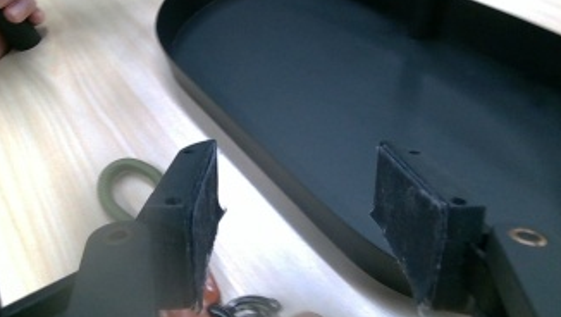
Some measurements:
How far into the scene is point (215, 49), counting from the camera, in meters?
0.260 m
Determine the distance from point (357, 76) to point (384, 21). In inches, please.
2.4 in
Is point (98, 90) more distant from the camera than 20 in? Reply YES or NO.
NO
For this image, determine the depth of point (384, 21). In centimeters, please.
26.0 cm
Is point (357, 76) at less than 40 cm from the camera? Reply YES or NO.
YES
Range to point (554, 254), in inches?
2.5 in
